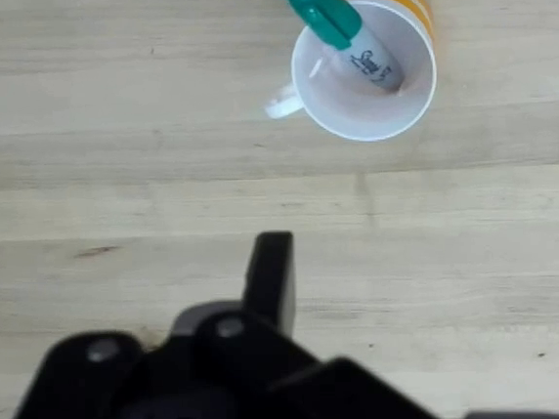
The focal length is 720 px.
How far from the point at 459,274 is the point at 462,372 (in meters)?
0.087

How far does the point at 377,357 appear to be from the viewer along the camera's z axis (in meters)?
0.542

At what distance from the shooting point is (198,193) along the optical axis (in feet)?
1.659

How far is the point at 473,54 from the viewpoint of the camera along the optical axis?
418 mm

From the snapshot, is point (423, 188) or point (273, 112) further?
point (423, 188)

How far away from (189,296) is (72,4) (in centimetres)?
22.3

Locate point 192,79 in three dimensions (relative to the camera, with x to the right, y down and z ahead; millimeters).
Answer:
(-55, -84, 465)

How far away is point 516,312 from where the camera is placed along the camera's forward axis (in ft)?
1.630

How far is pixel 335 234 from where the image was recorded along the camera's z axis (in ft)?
1.637

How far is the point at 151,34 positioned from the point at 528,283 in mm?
300

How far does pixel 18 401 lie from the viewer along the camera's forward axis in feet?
2.105

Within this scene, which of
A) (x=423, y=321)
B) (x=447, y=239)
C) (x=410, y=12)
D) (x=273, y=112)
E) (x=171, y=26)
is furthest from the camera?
(x=423, y=321)

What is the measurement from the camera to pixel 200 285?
0.544m

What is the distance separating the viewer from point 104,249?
1.790 feet

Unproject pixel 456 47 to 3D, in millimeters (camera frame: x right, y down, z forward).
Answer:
(106, -97, 418)

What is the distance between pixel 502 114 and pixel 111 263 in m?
0.303

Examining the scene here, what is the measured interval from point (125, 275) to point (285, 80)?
0.203 m

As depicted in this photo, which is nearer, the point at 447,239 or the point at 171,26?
the point at 171,26

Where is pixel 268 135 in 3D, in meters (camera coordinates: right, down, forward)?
(-0.007, -0.049, 0.473)

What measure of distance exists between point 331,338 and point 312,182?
0.131m

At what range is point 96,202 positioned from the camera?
52.7 centimetres

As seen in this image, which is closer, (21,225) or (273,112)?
(273,112)

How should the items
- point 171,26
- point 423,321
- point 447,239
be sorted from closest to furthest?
point 171,26 < point 447,239 < point 423,321
